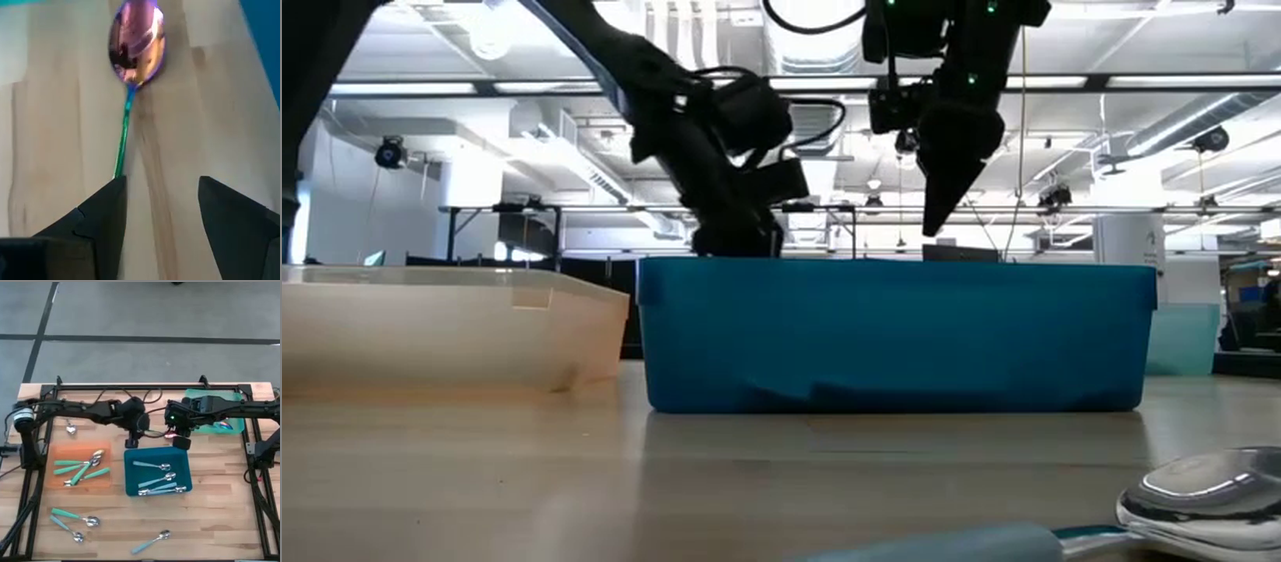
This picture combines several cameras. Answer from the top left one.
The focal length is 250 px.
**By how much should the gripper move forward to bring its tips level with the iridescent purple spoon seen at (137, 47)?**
About 3.4 in.

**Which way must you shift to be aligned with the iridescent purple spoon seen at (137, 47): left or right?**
Left.

